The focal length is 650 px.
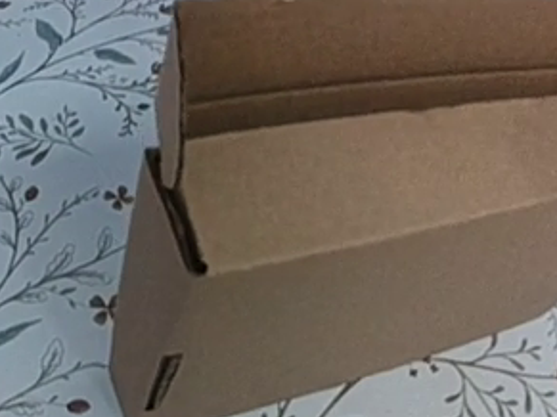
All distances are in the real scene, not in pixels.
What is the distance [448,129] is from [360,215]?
0.038m

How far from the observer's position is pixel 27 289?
9.52 inches

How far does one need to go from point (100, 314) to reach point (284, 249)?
0.468ft

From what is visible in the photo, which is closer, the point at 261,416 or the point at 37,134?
the point at 261,416

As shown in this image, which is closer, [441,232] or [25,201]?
[441,232]

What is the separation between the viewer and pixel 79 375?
0.746ft

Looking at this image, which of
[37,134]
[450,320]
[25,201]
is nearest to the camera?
[450,320]

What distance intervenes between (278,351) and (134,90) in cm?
18.7

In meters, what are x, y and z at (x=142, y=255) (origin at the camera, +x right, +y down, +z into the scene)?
(-0.031, 0.011, 0.149)

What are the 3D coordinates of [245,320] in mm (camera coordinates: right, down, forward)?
(-7, 25, 146)

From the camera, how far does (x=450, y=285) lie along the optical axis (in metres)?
0.184

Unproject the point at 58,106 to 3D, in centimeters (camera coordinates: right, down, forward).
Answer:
(-10.6, -5.0, 30.1)

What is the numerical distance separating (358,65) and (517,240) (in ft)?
0.225

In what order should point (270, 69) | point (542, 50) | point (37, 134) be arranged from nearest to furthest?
point (270, 69) → point (542, 50) → point (37, 134)

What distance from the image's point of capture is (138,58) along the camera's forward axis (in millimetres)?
335

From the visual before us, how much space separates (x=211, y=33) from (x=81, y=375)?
0.513 ft

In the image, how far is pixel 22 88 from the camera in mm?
302

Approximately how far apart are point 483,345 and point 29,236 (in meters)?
0.204

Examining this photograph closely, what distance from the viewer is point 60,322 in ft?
0.780

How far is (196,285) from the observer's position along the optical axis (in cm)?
12.0

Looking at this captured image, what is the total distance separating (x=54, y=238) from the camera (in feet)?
0.848

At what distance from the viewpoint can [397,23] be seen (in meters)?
0.138

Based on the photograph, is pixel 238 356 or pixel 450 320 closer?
pixel 238 356
